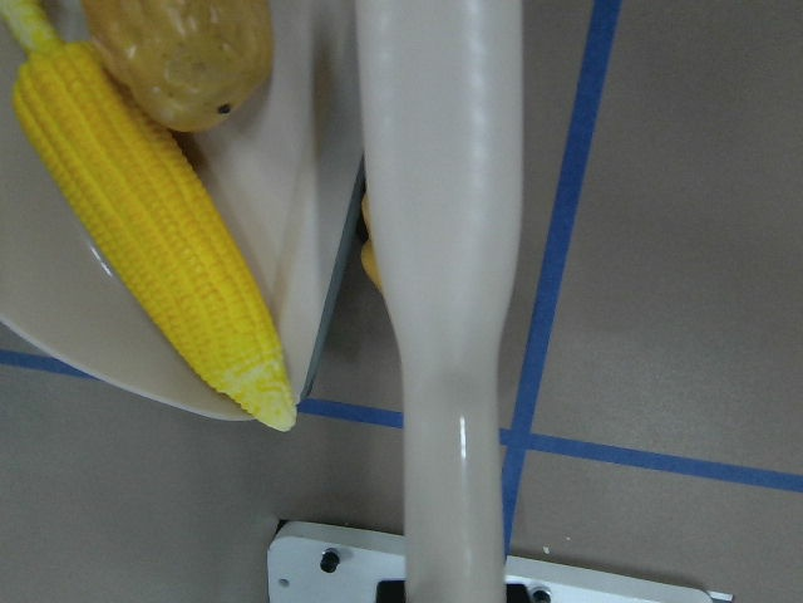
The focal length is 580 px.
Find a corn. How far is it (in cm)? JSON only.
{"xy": [121, 170], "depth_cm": 22.4}
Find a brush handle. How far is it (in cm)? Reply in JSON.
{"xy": [439, 62], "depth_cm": 12.0}
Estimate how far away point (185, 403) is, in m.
0.25
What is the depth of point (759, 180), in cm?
23.5
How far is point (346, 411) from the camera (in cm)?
31.1
